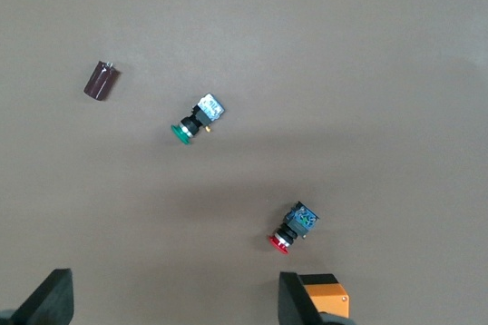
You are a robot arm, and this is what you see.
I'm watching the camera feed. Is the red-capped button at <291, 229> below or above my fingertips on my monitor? Above
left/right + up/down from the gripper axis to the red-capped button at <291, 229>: Right by 15.1 centimeters / down by 10.2 centimeters
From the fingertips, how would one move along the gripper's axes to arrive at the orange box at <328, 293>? Right by 20.2 centimeters / down by 19.1 centimeters / forward by 33.0 centimeters
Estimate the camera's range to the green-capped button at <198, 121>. About 51.2 centimeters
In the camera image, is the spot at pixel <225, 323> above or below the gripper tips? Below
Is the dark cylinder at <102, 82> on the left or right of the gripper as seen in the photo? Left
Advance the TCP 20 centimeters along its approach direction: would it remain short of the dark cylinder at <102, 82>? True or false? True
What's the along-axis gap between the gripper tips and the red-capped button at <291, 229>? About 36.1 centimeters
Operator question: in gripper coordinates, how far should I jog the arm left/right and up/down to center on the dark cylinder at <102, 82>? Left by 12.9 centimeters / up by 11.9 centimeters
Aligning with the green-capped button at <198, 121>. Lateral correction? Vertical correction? Right by 0.9 centimeters / up by 6.2 centimeters
